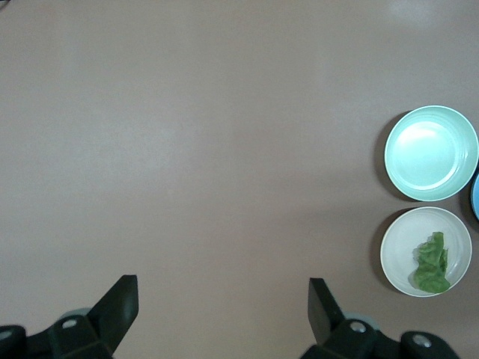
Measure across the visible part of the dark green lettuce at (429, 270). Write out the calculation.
Actual span ~ 11.7 cm
Edge pixels: (427, 237), (431, 292)
Apparent span = sqrt((431 - 427)**2 + (292 - 237)**2) = 55 px
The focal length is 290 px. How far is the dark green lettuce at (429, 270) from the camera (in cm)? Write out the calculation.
Distance = focal length * actual span / apparent span = 290 * 11.7 / 55 = 61.7 cm
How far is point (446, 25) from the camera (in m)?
0.598
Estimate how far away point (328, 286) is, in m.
0.641
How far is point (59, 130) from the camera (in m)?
0.600
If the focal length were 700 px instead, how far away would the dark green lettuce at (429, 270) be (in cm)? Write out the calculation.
Distance = focal length * actual span / apparent span = 700 * 11.7 / 55 = 148.9 cm
